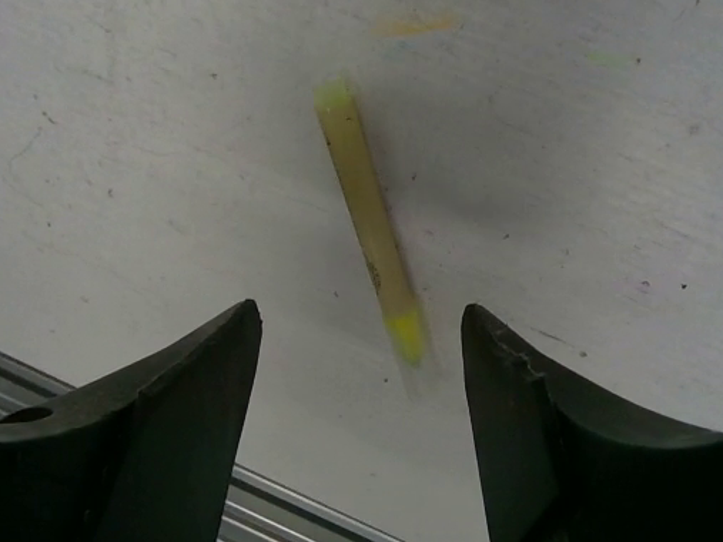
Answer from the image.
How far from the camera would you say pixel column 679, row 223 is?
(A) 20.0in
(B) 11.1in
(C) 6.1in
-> C
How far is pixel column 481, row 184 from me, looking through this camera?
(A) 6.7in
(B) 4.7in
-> A
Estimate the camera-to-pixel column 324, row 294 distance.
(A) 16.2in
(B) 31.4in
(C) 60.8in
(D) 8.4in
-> D
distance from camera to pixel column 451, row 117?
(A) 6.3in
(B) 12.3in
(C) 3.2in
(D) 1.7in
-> A
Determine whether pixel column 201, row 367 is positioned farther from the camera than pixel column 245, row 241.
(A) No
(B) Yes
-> A
